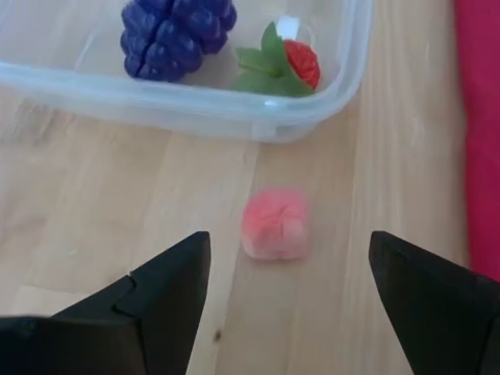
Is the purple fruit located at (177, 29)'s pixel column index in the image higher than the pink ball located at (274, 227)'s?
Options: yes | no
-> no
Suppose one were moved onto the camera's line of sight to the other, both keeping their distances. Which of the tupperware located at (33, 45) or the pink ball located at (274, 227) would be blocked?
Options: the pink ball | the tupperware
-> the tupperware
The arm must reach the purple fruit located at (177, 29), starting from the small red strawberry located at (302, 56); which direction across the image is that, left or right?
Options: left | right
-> left
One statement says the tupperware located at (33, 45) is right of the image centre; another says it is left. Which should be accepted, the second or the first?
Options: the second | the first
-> the second
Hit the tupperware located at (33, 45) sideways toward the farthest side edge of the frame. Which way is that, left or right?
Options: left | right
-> right
